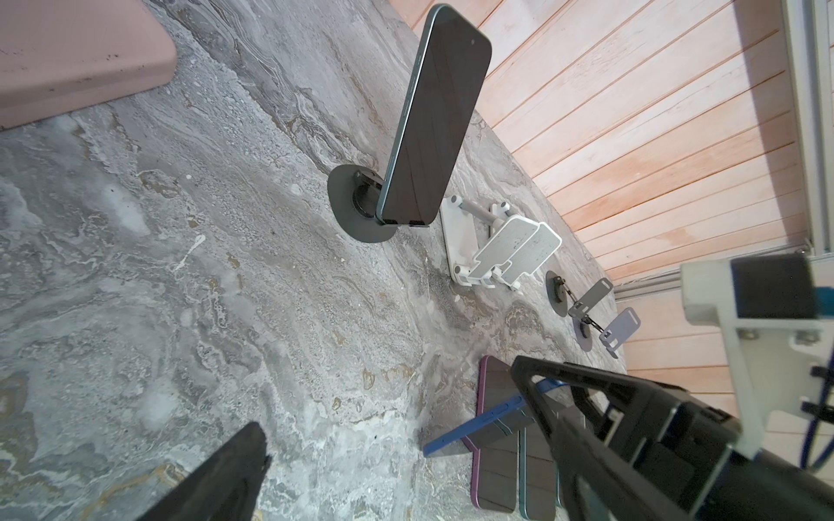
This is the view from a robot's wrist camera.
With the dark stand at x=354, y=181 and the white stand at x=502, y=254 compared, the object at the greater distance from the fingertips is the white stand.
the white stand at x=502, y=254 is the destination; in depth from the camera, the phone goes farther
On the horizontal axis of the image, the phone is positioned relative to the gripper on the right.
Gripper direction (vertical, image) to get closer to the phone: up.
